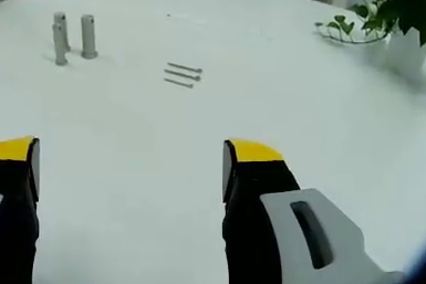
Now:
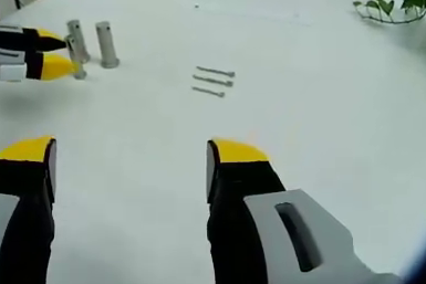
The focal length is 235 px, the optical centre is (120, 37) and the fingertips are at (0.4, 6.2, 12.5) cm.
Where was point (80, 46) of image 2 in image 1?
[63, 36]
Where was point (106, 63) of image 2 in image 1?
[86, 54]
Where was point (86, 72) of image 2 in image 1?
[67, 60]
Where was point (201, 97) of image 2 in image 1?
[172, 87]
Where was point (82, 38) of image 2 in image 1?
[66, 29]
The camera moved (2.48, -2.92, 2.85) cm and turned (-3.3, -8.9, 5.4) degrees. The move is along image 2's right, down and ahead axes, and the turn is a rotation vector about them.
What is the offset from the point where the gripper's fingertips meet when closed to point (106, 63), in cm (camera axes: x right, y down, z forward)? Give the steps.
In image 1: (86, 54)
Lens distortion: small
Without the rotation = (86, 54) rotated by (3.3, 8.9, -5.4) degrees = (124, 42)
Shift in y = 42 − 63 = -21 px
Pixels from centre = 42 − 37 = 5 px
Depth = (focal length × move down − pixels from centre × move ahead) ÷ shift = (235 × (-2.92) − 5 × 2.85) ÷ (-21) = (-686.2 − 14.25) ÷ (-21) = -700.45 ÷ (-21) = 33.4 cm
Right of the camera = (x − centre x) × depth ÷ focal length = (106 − 120) × 33.4 ÷ 235 = -2.0 cm
Down from the camera = (y − centre y) × depth ÷ focal length = (63 − 37) × 33.4 ÷ 235 = 3.7 cm
Offset = (right, down, depth) − fingertips = (-2.0, 3.7, 33.4) − (0.4, 6.2, 12.5) = (-2.4, -2.5, 20.9) cm
Between the fingers? no
